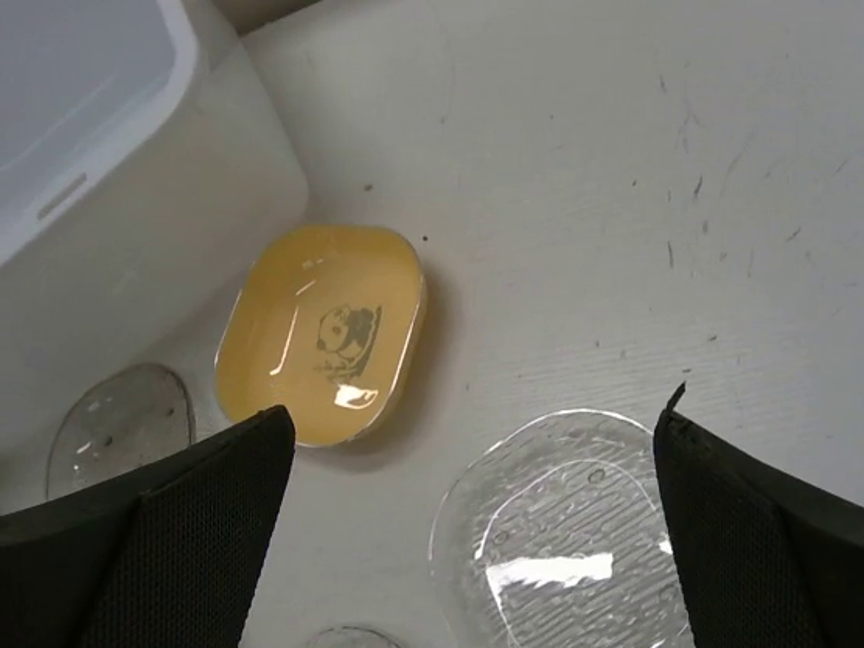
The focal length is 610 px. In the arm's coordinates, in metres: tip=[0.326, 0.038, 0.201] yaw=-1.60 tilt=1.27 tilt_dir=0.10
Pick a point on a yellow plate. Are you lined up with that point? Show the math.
Yellow plate: pixel (319, 337)
Where the gripper would land, going straight down: (621, 507)
Offset right in the image ≈ -0.200 m
Offset up in the image ≈ 0.121 m
Image right, in the arm's axes = (cos(yaw), sin(yaw)) = (cos(-1.60), sin(-1.60)) = (-0.029, -1.000)
Image up, in the arm's axes = (-sin(yaw), cos(yaw)) = (1.000, -0.029)
Move = offset right * image right + offset up * image up = -0.200 * (-0.029, -1.000) + 0.121 * (1.000, -0.029) = (0.127, 0.196) m
New position = tip + move = (0.326, 0.038) + (0.127, 0.196) = (0.453, 0.234) m
Distance to move = sqrt(0.127^2 + 0.196^2) = 0.234 m
Lined up (within 0.02 m)? 0.234 >= 0.02, so no
